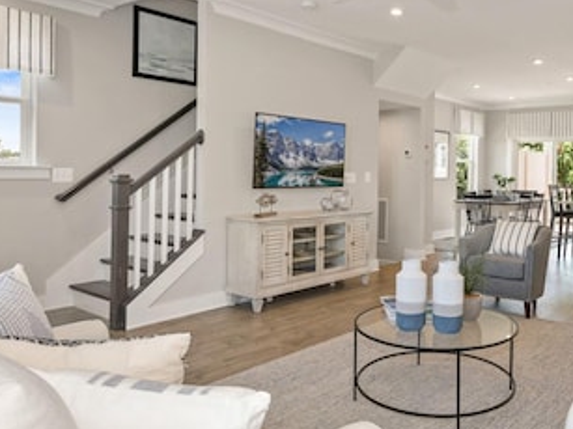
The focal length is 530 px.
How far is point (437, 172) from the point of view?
382 inches

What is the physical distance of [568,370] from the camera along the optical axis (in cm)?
318

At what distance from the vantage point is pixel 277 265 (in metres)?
5.12

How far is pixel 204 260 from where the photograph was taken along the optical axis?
16.8ft

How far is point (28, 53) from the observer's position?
195 inches

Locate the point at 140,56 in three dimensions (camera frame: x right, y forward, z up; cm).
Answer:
(-139, 571, 159)

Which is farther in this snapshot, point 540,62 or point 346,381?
point 540,62

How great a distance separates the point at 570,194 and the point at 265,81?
605 centimetres

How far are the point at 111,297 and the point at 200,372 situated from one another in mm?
1355

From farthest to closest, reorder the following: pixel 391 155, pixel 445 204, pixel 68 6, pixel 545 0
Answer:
1. pixel 445 204
2. pixel 391 155
3. pixel 68 6
4. pixel 545 0

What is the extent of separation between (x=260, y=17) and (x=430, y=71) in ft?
8.64

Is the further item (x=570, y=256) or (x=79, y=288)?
(x=570, y=256)

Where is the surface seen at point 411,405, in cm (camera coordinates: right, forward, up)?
(70, 292, -105)

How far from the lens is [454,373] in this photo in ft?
10.8

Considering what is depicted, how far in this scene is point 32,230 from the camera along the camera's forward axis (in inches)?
205

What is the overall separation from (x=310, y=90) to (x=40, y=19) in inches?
96.8

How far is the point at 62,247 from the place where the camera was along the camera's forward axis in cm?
538

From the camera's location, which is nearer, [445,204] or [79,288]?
[79,288]

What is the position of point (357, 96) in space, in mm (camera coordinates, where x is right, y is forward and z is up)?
(874, 6319, 1430)

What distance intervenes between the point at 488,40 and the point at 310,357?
4001mm

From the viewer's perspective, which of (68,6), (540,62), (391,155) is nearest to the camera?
(68,6)

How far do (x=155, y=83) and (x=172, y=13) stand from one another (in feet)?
2.46

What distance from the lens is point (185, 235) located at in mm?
5270
